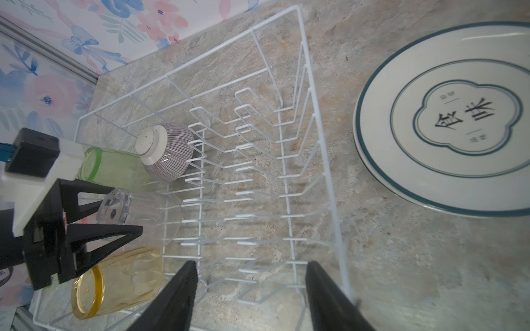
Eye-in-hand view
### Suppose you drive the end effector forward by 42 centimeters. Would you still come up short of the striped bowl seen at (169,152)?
no

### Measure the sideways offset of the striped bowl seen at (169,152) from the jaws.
left 13.3 centimeters

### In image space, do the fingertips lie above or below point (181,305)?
above

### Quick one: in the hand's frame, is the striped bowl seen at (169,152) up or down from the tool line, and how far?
down 3.5 centimeters

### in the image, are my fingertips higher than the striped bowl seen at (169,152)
no

